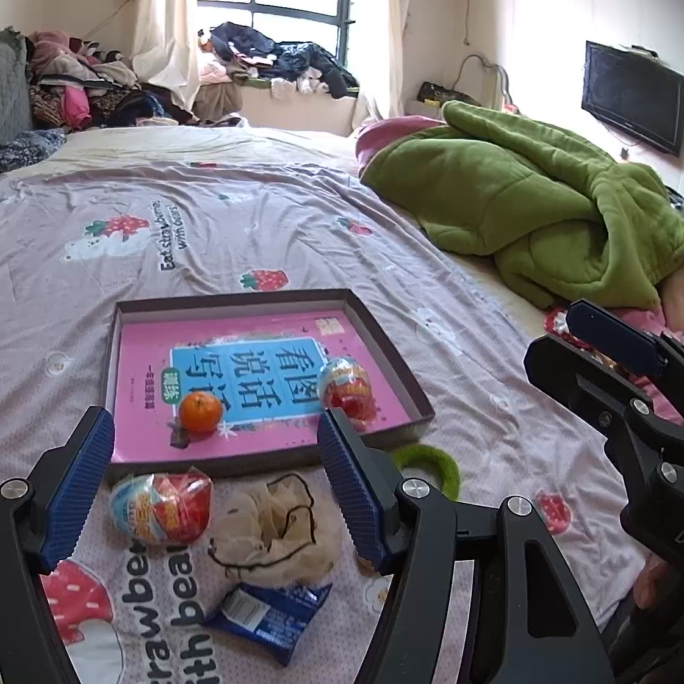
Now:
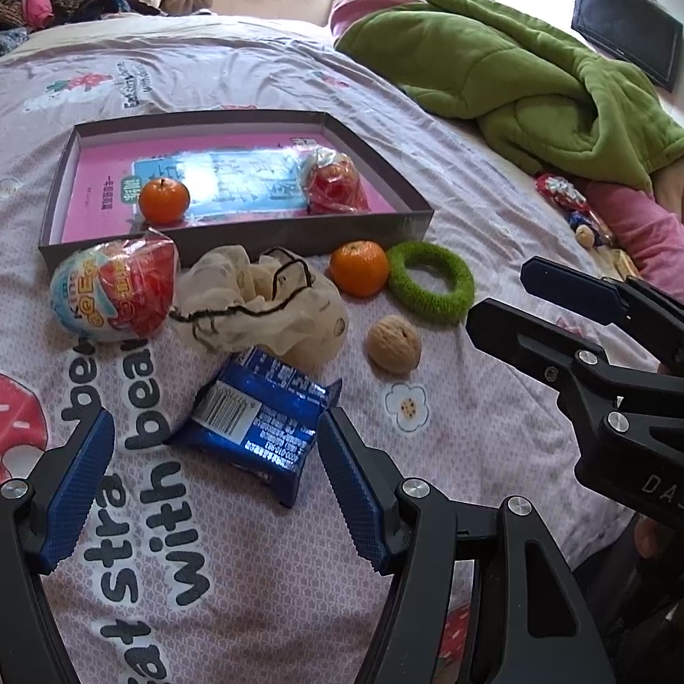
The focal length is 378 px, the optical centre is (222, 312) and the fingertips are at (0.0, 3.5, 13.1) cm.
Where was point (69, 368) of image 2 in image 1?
[127, 564]
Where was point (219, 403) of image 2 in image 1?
[240, 605]
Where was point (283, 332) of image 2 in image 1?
[289, 569]
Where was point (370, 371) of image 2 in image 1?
[357, 572]
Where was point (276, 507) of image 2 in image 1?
[275, 665]
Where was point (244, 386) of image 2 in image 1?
[259, 594]
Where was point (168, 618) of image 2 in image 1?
out of view
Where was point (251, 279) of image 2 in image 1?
[270, 511]
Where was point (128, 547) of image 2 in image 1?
out of view
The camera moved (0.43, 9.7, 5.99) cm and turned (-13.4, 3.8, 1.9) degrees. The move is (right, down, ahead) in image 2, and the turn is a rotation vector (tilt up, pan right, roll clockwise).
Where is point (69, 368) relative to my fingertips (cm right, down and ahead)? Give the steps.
Match in image 1: (127, 564)
Lens distortion: too large to triangulate
Estimated depth ≈ 19.5 cm
Right of the camera ≈ -8.4 cm
Down from the camera ≈ 3.1 cm
From the fingertips = (right, down, depth) − fingertips = (-8.4, 3.1, 19.5) − (0.0, 3.5, 13.1) = (-8.4, -0.4, 6.4) cm
Between the fingers? no
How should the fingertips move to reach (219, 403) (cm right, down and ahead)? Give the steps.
Match in image 1: (240, 605)
Lens distortion: too large to triangulate
Estimated depth ≈ 17.1 cm
Right of the camera = (x − centre x) × depth ÷ focal length = (219 − 222) × 17.1 ÷ 378 = -0.1 cm
Down from the camera = (y − centre y) × depth ÷ focal length = (403 − 312) × 17.1 ÷ 378 = 4.1 cm
From the fingertips = (right, down, depth) − fingertips = (-0.1, 4.1, 17.1) − (0.0, 3.5, 13.1) = (-0.1, 0.6, 4.0) cm
Between the fingers? no
